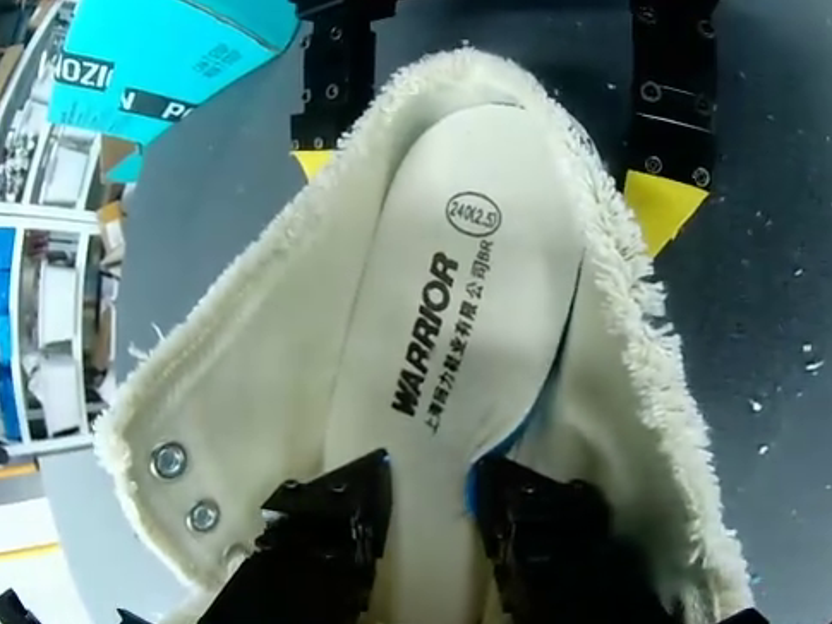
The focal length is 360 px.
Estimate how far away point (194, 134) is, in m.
0.229
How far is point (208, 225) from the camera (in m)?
0.205
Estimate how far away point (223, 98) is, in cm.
20.9
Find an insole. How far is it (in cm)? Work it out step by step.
Pixel: (469, 280)
Edge pixels: (347, 339), (540, 395)
Size in the image = √((540 − 347)² + (395 − 339)²) = 201 px
True size ≈ 5.6 cm
Depth = focal length × true size ÷ size in the image = 360 × 5.6 ÷ 201 = 10.0 cm
